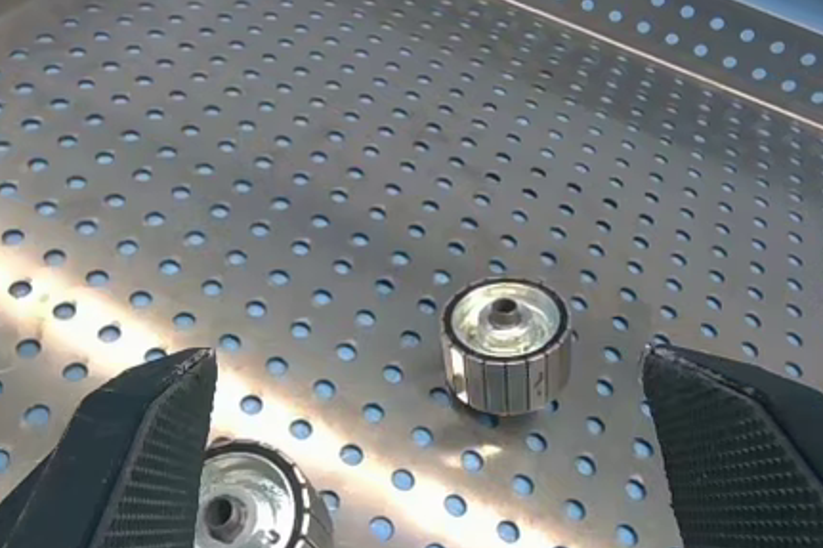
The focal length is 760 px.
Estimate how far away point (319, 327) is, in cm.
24.8
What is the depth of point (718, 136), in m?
0.39
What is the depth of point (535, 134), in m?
0.35
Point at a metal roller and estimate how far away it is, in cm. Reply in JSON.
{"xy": [503, 325], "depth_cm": 22.9}
